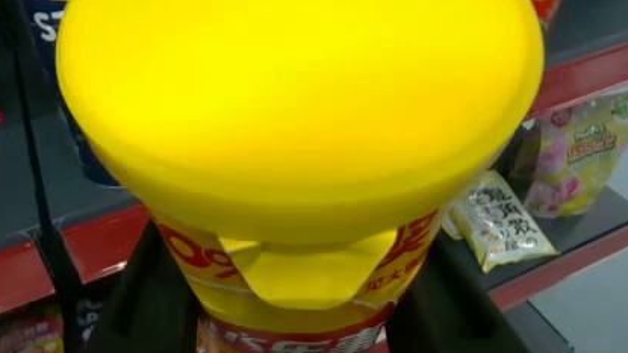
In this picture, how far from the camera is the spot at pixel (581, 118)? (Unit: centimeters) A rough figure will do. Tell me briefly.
The estimated depth of the spot at pixel (581, 118) from the camera is 83 cm.
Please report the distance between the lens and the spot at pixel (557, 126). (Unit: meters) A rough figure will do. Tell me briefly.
Along the camera's viewing axis, the spot at pixel (557, 126) is 0.82 m out.
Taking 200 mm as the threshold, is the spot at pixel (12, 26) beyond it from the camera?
Yep
